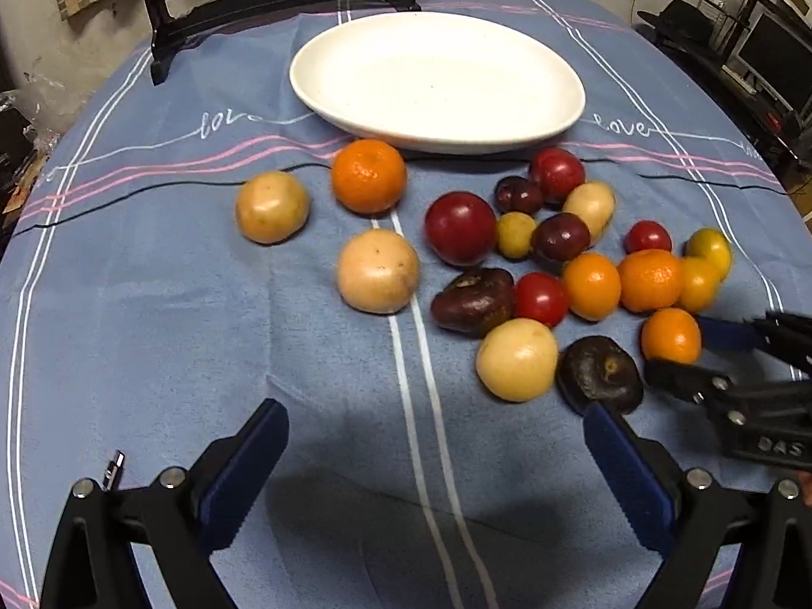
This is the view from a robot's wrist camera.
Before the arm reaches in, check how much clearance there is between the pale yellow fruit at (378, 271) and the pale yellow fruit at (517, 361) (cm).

Approx. 4 cm.

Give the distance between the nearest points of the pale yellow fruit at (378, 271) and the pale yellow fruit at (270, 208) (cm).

Approx. 4 cm.

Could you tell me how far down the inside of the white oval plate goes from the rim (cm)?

Approx. 3 cm.

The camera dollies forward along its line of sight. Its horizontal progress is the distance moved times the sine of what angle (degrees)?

Approx. 26 deg.

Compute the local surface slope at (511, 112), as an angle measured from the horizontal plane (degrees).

Approx. 2 deg.

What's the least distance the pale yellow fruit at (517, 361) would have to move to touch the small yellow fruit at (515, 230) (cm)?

Approx. 5 cm.

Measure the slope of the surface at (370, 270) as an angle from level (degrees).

Approx. 21 deg.

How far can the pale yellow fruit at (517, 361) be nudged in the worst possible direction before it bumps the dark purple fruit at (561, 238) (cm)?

Approx. 4 cm.

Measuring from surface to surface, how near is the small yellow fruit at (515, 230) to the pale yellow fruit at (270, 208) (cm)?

Approx. 11 cm.

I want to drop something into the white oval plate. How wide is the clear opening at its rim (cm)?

Approx. 24 cm.

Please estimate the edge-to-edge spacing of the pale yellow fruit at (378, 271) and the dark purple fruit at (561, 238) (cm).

Approx. 6 cm.

